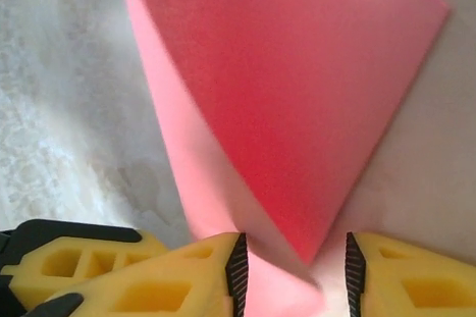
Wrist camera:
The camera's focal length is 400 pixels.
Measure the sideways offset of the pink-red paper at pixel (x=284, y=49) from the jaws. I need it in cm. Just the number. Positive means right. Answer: -0.3
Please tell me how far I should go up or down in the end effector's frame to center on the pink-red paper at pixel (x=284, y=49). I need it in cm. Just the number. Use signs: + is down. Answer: -4.4
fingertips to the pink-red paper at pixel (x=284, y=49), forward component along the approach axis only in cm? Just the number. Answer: 1.6
